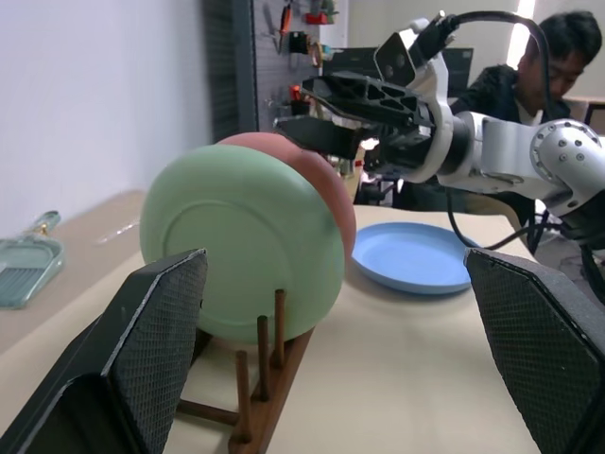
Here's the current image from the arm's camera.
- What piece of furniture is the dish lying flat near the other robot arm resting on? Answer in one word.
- Table
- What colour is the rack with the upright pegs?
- Dark brown
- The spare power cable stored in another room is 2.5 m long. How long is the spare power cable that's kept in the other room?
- 2.5 m
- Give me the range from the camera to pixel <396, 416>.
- Roughly 11.7 inches.
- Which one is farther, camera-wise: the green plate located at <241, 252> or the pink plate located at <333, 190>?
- The pink plate.
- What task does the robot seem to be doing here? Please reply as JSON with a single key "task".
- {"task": "sorting plates with a dish rack"}
